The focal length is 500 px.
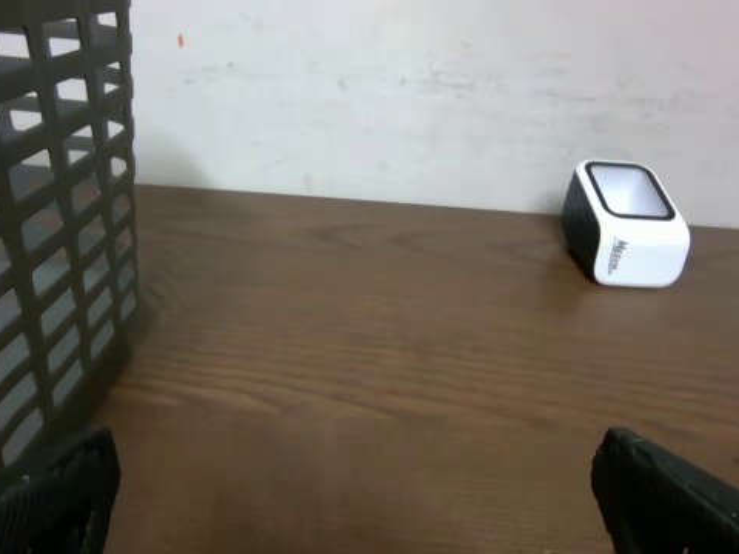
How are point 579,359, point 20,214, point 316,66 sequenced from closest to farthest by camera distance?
point 20,214
point 579,359
point 316,66

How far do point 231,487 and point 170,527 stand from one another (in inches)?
1.42

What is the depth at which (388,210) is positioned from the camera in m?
0.600

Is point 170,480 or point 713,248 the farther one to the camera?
point 713,248

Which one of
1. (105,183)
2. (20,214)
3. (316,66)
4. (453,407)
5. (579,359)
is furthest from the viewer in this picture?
(316,66)

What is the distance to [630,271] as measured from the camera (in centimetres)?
47.5

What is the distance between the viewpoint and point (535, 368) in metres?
0.378

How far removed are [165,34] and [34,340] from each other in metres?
0.427

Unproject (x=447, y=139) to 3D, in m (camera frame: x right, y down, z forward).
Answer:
(0.088, -0.157, 0.575)

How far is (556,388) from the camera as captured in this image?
362mm

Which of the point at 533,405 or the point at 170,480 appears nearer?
the point at 170,480

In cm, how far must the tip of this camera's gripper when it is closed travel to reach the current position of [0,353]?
18.1

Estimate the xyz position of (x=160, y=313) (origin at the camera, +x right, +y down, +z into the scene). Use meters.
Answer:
(-0.169, 0.029, 0.399)

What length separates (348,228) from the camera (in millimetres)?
553

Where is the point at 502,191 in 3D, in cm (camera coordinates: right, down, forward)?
(16.0, -10.3, 61.0)

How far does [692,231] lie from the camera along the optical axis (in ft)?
2.026

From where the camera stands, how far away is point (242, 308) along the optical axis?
41.3 cm

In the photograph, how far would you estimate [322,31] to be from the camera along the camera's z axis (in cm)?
51.8

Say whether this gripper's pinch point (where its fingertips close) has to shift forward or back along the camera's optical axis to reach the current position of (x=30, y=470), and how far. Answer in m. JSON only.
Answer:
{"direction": "back", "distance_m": 0.021}

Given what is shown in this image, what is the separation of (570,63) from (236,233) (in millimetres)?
397

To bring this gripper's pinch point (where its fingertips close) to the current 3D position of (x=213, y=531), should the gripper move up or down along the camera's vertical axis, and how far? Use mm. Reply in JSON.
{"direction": "down", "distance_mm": 96}

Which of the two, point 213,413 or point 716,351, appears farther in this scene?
point 716,351

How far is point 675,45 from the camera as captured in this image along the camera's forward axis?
52.7cm

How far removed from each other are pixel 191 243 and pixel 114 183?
0.761ft

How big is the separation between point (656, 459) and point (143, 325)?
14.85 inches

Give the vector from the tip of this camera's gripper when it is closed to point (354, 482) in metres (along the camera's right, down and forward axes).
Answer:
(-0.004, 0.082, 0.187)

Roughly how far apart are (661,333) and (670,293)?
77 mm
